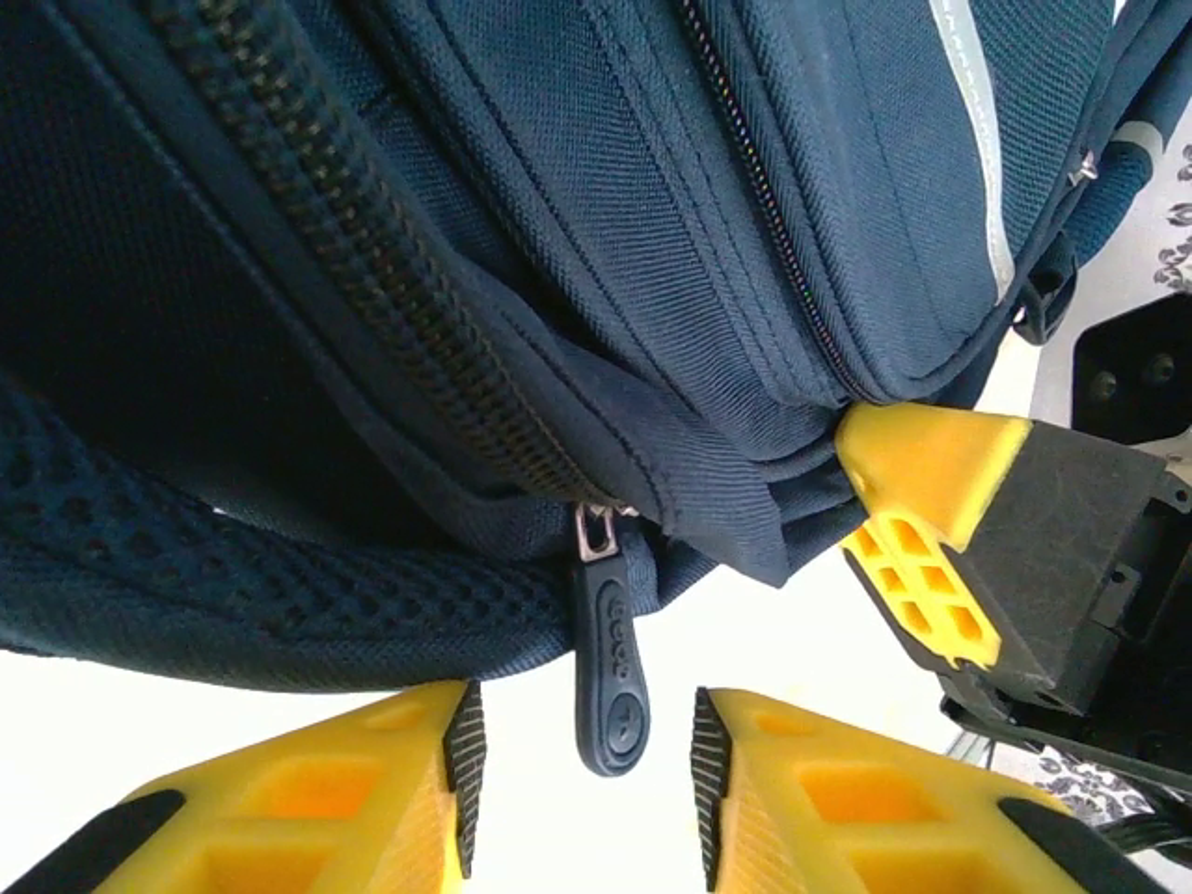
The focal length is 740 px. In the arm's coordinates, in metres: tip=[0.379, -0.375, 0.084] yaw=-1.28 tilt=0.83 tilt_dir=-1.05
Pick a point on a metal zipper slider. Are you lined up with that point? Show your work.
Metal zipper slider: at (609, 680)
Spot straight below the gripper: (528, 683)
Offset right in the image: about 0.009 m
Offset up in the image: about -0.001 m
Image right, in the arm's axes = (cos(yaw), sin(yaw)) = (cos(-1.28), sin(-1.28)) = (0.287, -0.958)
Image up, in the arm's axes = (-sin(yaw), cos(yaw)) = (0.958, 0.287)
Move = offset right * image right + offset up * image up = 0.009 * (0.287, -0.958) + (-0.001) * (0.958, 0.287) = (0.002, -0.009) m
Goal = tip + move = (0.379, -0.375) + (0.002, -0.009) = (0.381, -0.384) m
Distance to move = sqrt(0.002^2 + (-0.009)^2) = 0.009 m
Lined up (within 0.02 m)? 0.009 < 0.02, so yes
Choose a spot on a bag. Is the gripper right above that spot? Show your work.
Bag: at (440, 326)
Spot straight below the gripper: (528, 683)
Offset right in the image: about -0.013 m
Offset up in the image: about 0.050 m
Image right, in the arm's axes = (cos(yaw), sin(yaw)) = (cos(-1.28), sin(-1.28)) = (0.287, -0.958)
Image up, in the arm's axes = (-sin(yaw), cos(yaw)) = (0.958, 0.287)
Move = offset right * image right + offset up * image up = -0.013 * (0.287, -0.958) + 0.050 * (0.958, 0.287) = (0.044, 0.027) m
Goal = tip + move = (0.379, -0.375) + (0.044, 0.027) = (0.423, -0.348) m
Distance to move = sqrt(0.044^2 + 0.027^2) = 0.052 m
Lined up (within 0.02 m)? 0.052 >= 0.02, so no
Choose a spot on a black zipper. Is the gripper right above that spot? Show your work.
Black zipper: at (751, 166)
Spot straight below the gripper: (528, 683)
Offset right in the image: about 0.034 m
Offset up in the image: about 0.069 m
Image right, in the arm's axes = (cos(yaw), sin(yaw)) = (cos(-1.28), sin(-1.28)) = (0.287, -0.958)
Image up, in the arm's axes = (-sin(yaw), cos(yaw)) = (0.958, 0.287)
Move = offset right * image right + offset up * image up = 0.034 * (0.287, -0.958) + 0.069 * (0.958, 0.287) = (0.076, -0.013) m
Goal = tip + move = (0.379, -0.375) + (0.076, -0.013) = (0.455, -0.388) m
Distance to move = sqrt(0.076^2 + (-0.013)^2) = 0.077 m
Lined up (within 0.02 m)? 0.077 >= 0.02, so no
